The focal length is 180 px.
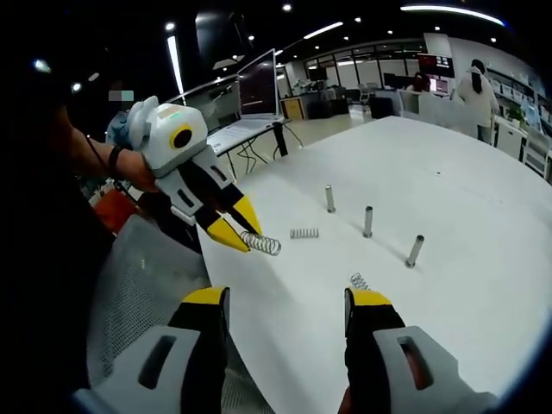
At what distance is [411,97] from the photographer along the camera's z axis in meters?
1.352

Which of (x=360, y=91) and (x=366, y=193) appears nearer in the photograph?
(x=366, y=193)

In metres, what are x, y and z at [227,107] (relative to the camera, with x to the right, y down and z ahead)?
(-1.876, -3.499, 5.277)

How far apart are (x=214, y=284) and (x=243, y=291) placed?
61mm

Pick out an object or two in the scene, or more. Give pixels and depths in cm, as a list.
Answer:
- held spring [260,244]: 18.0 cm

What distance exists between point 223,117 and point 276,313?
6.421m

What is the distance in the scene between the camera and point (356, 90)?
14.484 feet

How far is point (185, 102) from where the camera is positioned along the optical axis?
4.689 meters

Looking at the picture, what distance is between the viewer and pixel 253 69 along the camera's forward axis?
51.2 cm

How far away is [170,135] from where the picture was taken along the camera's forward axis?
13.2 cm

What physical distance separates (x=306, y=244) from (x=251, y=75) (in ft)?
2.052

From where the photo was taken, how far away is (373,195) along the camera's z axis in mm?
355

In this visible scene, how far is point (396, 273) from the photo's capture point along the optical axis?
21.0 centimetres

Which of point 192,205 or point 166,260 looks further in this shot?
point 166,260

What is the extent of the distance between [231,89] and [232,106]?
0.665m

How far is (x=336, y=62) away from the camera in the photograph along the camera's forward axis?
4302 mm

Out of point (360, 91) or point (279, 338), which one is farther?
point (360, 91)

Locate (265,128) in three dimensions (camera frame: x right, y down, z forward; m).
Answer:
(-0.052, -0.247, 0.506)
